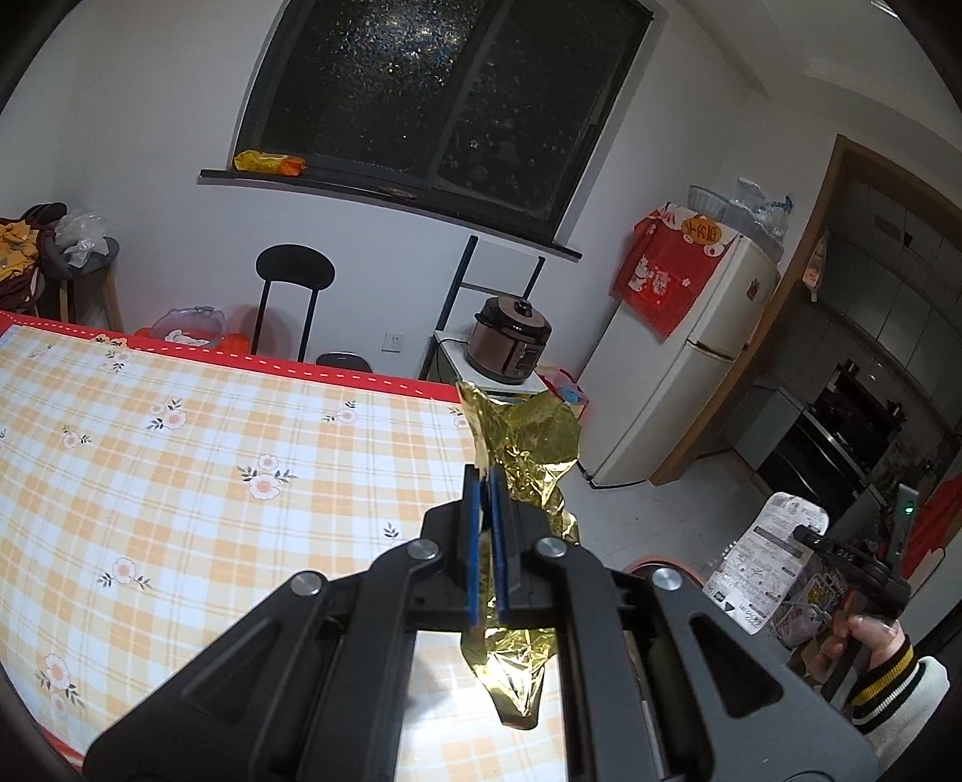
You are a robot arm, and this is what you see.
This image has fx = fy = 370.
Does the rice cooker at 509,335 fit in 0.42 metres of space side to side?
Answer: yes
How far apart are the label at 699,229 and the rice cooker at 509,335 in real space, point to point?
Answer: 0.96 metres
